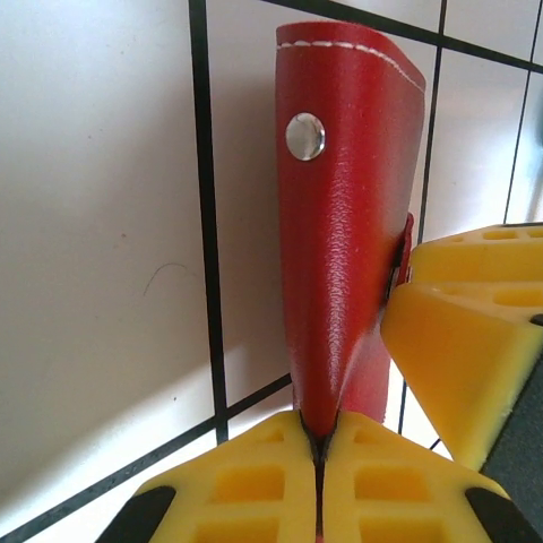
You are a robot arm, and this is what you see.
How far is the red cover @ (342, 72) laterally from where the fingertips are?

right by 0.3 centimetres

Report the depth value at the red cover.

6.7 centimetres

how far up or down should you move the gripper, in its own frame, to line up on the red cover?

up by 7.0 centimetres

